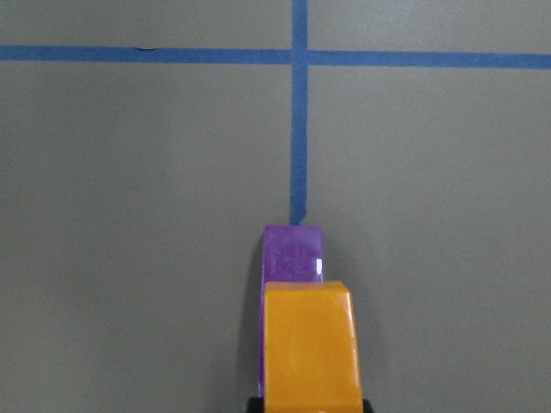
Q1. What's the depth to the surface at (x=465, y=329)? Answer in cm. A rough figure will do. Reply in plain English.
A1. Measured from the camera, the surface at (x=465, y=329) is 22 cm away.

Q2. What distance separates the orange trapezoid near (x=310, y=345) from the purple brick near (x=292, y=249)? Answer in cm. A rough figure will do. Reply in plain English.
A2. The distance of the orange trapezoid near (x=310, y=345) from the purple brick near (x=292, y=249) is about 7 cm.

Q3. Check whether the distance from the camera to the surface at (x=497, y=348) is below 40 cm.
A3. Yes.

Q4. dist the surface at (x=386, y=236) to the surface at (x=304, y=89)? Answer in cm. A rough figure will do. Reply in plain English.
A4. Measured in 3D, the distance from the surface at (x=386, y=236) to the surface at (x=304, y=89) is 10 cm.

Q5. Say the depth of the purple brick near (x=292, y=249). Answer in cm. A rough figure will do. Reply in plain English.
A5. The distance from the camera to the purple brick near (x=292, y=249) is 21 cm.

Q6. Estimate how far from the lens the surface at (x=225, y=231) is. Answer in cm. A rough figure will do. Reply in plain English.
A6. The camera is separated from the surface at (x=225, y=231) by 23 cm.

